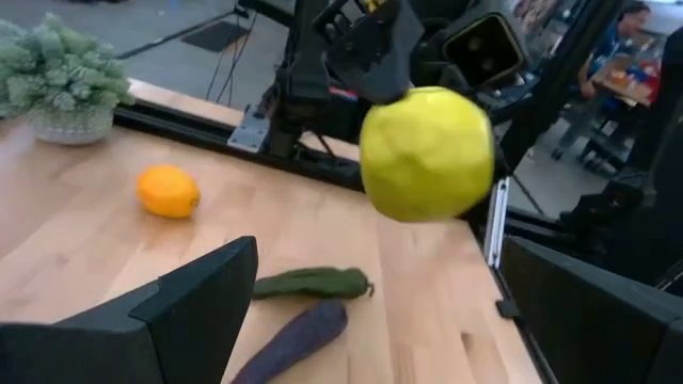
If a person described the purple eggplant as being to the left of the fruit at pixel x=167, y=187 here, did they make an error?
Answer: Yes.
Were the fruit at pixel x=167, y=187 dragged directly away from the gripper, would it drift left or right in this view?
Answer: Left.
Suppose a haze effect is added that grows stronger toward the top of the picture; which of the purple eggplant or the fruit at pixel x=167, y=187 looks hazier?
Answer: The fruit.
